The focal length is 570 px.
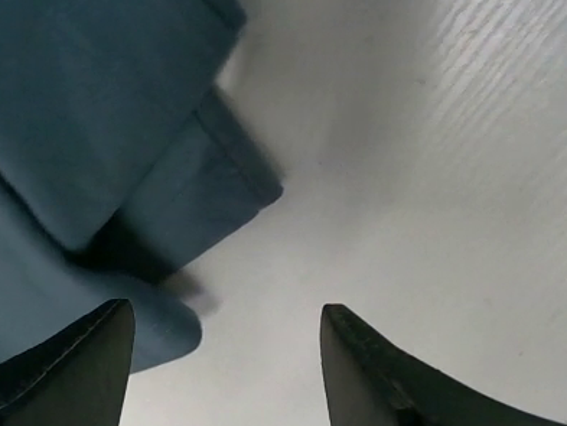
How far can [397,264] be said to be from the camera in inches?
7.47

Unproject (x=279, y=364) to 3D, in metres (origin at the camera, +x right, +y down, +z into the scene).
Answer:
(-0.002, 0.062, 0.226)

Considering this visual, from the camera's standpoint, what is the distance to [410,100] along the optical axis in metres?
0.16

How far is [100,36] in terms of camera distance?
0.448 feet

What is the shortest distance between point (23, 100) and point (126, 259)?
0.07m

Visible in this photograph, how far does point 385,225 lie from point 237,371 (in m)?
0.10

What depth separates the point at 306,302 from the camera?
0.671 feet

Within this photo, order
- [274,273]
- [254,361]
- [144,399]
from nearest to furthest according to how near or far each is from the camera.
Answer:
[274,273], [254,361], [144,399]

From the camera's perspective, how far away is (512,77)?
151mm

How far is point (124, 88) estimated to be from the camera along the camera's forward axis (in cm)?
14.6

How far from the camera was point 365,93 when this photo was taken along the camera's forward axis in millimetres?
158

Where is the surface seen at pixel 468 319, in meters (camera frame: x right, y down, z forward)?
(0.064, 0.038, 0.199)

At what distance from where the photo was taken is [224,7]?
0.447 feet

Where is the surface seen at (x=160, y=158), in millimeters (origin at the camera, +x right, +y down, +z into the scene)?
(-38, -17, 172)

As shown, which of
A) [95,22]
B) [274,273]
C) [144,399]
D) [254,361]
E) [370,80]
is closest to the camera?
[95,22]

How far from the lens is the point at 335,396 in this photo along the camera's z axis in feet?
0.41

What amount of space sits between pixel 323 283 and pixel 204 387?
0.08 meters

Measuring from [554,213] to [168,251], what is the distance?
0.405ft

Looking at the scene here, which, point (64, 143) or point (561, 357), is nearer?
point (64, 143)

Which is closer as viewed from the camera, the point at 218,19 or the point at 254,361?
the point at 218,19

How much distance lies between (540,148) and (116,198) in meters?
0.12

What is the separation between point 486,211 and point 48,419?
13.6 centimetres
